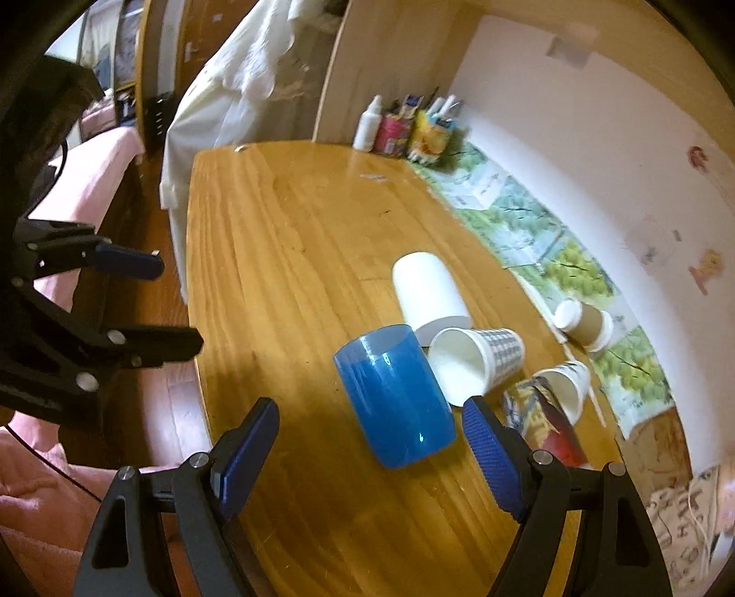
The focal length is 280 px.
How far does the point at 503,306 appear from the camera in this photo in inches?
14.29

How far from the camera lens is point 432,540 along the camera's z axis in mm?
181

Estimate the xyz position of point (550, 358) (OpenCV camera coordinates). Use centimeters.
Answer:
(24.7, 5.1, 33.7)

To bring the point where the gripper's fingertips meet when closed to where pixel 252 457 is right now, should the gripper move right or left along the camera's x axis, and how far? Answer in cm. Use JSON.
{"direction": "left", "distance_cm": 4.1}

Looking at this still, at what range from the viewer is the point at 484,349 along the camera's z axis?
21.6 centimetres

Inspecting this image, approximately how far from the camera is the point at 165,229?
1.156 metres

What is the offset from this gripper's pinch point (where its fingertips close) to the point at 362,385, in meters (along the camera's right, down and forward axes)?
(-0.009, 0.008, 0.068)

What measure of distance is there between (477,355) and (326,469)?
0.507ft

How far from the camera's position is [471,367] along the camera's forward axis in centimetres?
23.4

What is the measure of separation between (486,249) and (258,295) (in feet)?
1.159

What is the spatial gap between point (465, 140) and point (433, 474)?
0.624m

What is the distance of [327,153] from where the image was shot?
1.592 feet

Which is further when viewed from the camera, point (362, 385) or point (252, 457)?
point (362, 385)

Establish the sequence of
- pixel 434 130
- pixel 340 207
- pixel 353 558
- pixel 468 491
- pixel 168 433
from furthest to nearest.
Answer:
pixel 168 433 > pixel 434 130 > pixel 340 207 > pixel 468 491 > pixel 353 558

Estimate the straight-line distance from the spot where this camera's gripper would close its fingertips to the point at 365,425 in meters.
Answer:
0.080

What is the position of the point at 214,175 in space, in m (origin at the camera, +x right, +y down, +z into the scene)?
(-0.258, -0.238, 0.364)

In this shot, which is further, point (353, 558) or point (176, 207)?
point (176, 207)

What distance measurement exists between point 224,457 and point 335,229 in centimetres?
32.5

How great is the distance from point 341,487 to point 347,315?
163 millimetres

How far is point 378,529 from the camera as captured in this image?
0.179 m

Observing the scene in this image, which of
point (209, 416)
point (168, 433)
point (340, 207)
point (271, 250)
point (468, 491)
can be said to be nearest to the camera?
point (209, 416)

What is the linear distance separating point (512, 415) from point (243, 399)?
0.785 ft

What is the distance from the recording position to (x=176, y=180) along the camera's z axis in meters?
0.504

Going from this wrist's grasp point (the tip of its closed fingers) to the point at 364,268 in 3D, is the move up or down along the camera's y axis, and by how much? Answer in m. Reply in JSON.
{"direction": "up", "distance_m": 0.098}

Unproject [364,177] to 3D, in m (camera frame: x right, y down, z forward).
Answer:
(-0.015, -0.256, 0.457)

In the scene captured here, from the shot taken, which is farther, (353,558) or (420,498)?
(420,498)

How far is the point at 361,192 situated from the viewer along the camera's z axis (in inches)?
16.65
